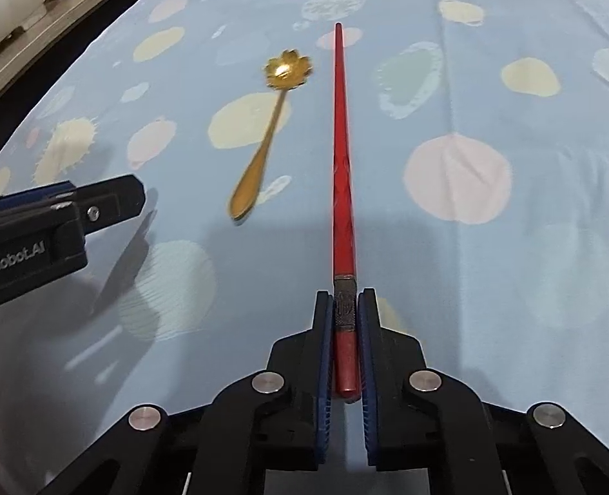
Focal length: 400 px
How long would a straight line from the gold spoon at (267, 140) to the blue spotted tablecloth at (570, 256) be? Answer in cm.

Around 14.6 centimetres.

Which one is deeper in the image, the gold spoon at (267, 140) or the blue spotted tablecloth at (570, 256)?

It's the gold spoon.

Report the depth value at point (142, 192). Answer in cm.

Close to 16.3 centimetres.

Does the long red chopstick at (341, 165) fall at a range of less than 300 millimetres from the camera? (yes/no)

Yes

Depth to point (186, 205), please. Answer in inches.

About 7.1 inches.

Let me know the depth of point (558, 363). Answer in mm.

Point (558, 363) sits about 103 millimetres away.

